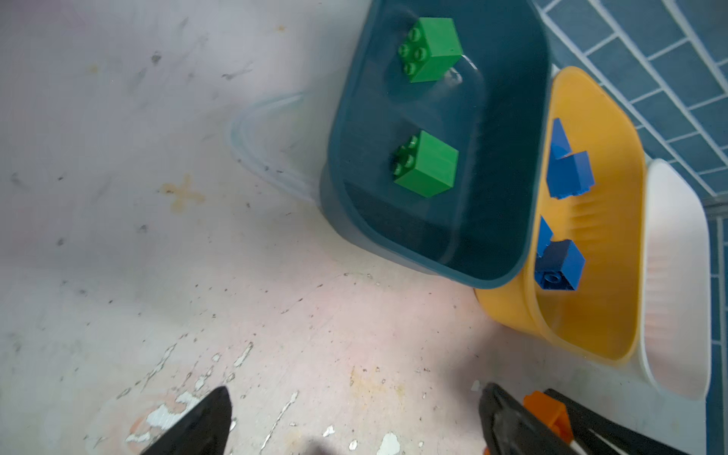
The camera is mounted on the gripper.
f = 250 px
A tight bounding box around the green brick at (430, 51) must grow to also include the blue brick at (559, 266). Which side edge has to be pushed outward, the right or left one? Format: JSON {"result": "right"}
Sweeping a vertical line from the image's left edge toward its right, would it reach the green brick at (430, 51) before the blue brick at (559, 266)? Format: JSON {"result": "yes"}
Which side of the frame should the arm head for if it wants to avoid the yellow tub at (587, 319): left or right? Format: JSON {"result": "left"}
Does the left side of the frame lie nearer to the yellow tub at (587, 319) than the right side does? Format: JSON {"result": "no"}
